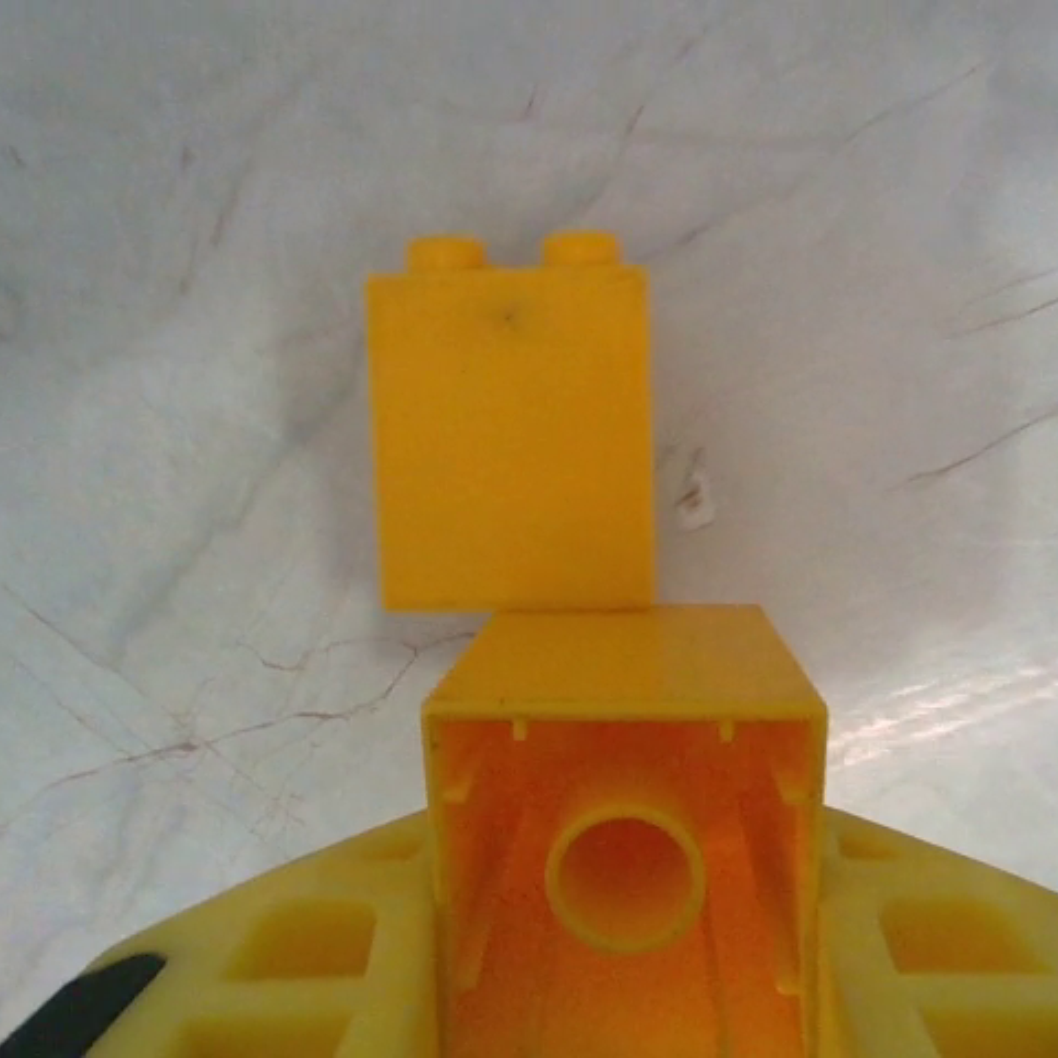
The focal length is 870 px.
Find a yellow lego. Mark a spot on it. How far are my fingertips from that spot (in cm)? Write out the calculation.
Where the fingertips would meet: at (627, 859), depth ~ 9.3 cm
Yellow lego: at (512, 402), depth ~ 9.6 cm
Forward = object depth - fingertip depth = 9.6 - 9.3 = 0.3 cm
Right of the fingertips ~ -1.3 cm
Down from the fingertips ~ -5.0 cm
Distance = sqrt(forward**2 + right**2 + down**2) = sqrt(0.3**2 + (-1.3)**2 + (-5.0)**2) = 5.2 cm
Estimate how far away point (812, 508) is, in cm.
12.9
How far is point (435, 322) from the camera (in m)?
0.095
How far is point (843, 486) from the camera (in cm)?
12.8
